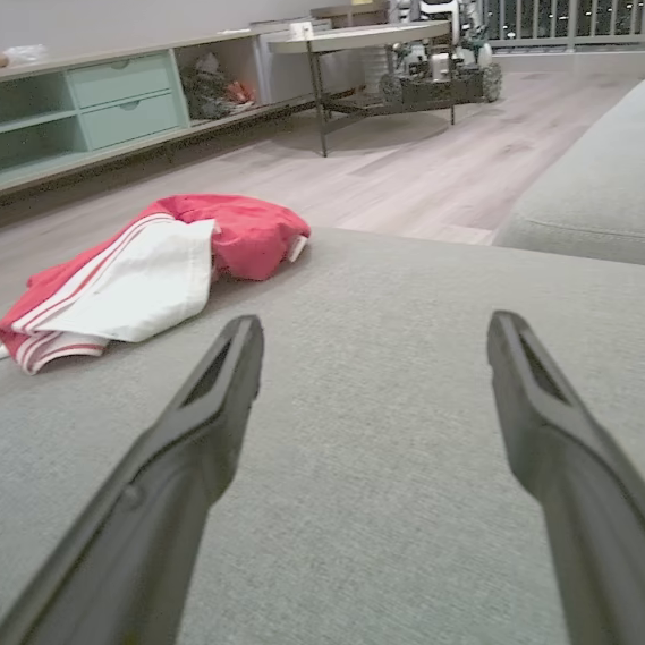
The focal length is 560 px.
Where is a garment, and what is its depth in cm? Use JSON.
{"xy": [110, 297], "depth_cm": 43.4}
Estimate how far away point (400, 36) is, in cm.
230.5
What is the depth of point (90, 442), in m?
0.336
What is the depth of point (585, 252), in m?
0.634
